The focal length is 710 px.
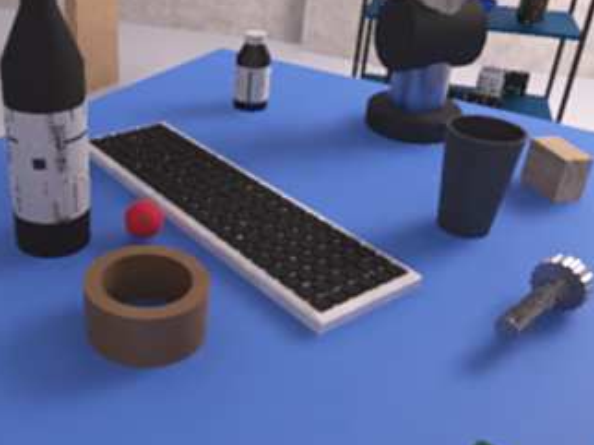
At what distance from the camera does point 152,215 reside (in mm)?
685

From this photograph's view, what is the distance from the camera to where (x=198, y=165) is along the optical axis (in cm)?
83.3

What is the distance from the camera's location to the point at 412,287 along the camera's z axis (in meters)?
0.680

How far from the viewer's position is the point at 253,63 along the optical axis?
3.284ft

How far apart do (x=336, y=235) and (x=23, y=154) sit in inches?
12.42

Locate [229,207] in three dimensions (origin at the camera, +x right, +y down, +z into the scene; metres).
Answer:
(-0.073, -0.016, 0.748)

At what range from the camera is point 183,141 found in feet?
2.901

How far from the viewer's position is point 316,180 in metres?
0.865

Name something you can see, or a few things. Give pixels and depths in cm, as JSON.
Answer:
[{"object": "cup", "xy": [476, 172], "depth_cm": 73.6}, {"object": "ball", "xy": [142, 220], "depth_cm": 68.1}, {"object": "bolt", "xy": [552, 288], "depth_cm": 65.5}]

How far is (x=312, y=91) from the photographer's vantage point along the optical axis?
44.87 inches

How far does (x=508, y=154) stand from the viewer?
72.5cm

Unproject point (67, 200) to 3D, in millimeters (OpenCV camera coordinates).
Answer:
(-215, -21, 634)
